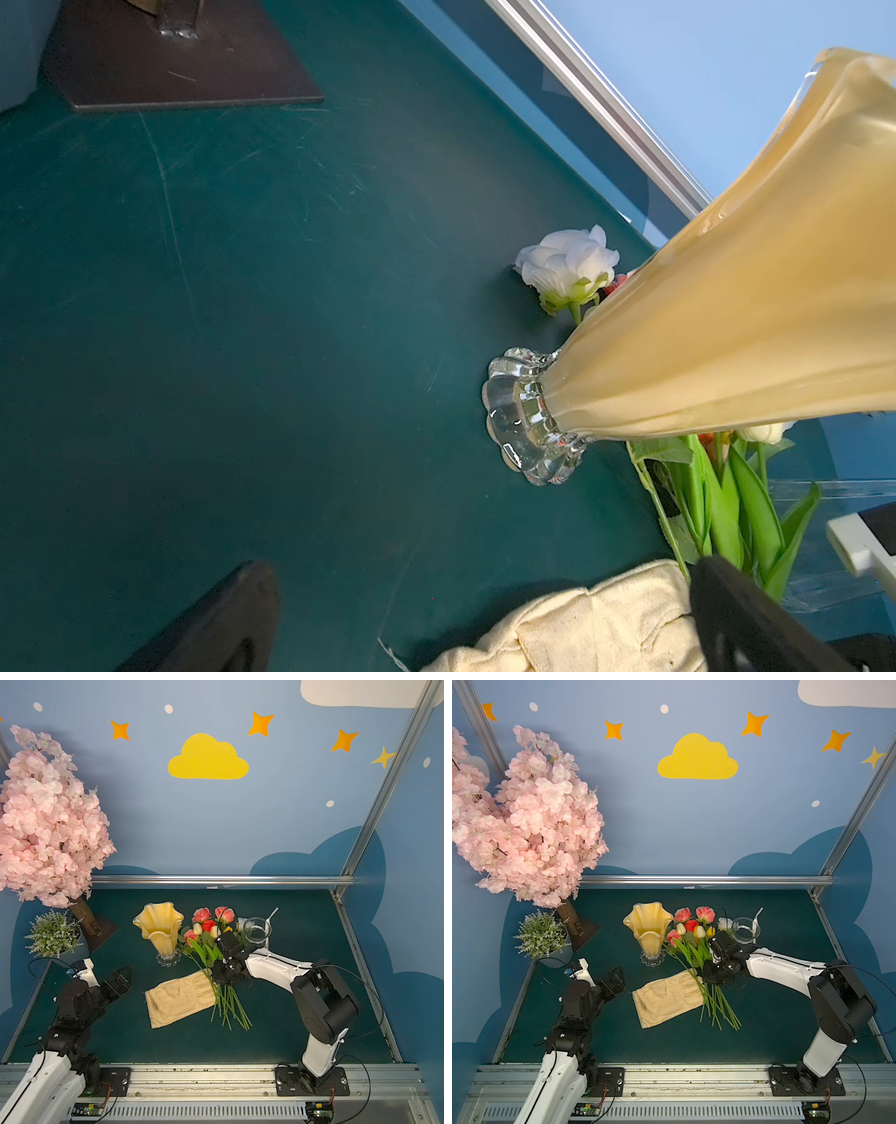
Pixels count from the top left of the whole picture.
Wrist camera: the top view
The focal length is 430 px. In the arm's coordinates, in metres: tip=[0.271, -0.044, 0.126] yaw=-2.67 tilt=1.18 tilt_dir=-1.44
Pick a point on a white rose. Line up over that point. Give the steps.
White rose: pixel (568, 265)
Going straight down, the gripper lands at: (310, 588)
Error right in the picture ≈ 0.125 m
Error up in the picture ≈ 0.186 m
Picture right, in the arm's axes = (cos(yaw), sin(yaw)) = (cos(-2.67), sin(-2.67)) = (-0.891, -0.454)
Picture up, in the arm's axes = (-sin(yaw), cos(yaw)) = (0.454, -0.891)
Move = error right × picture right + error up × picture up = 0.125 × (-0.891, -0.454) + 0.186 × (0.454, -0.891) = (-0.027, -0.222) m
Target = tip + move = (0.271, -0.044) + (-0.027, -0.222) = (0.244, -0.266) m
Length of the move = √((-0.027)² + (-0.222)²) = 0.224 m
Lined up to begin with (within 0.02 m)? 0.224 ≥ 0.02, so no
